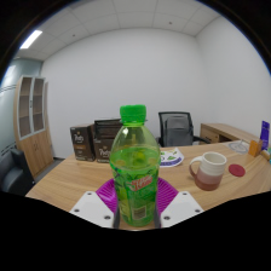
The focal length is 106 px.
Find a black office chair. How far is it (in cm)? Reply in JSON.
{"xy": [176, 126], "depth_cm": 109.7}
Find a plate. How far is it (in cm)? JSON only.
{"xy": [168, 157], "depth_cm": 40.0}
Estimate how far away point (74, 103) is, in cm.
160.9
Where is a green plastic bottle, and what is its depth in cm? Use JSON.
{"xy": [134, 169], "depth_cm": 9.0}
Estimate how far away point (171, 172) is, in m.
0.310
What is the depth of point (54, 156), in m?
1.923
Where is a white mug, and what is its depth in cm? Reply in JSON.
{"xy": [208, 167], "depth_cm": 19.2}
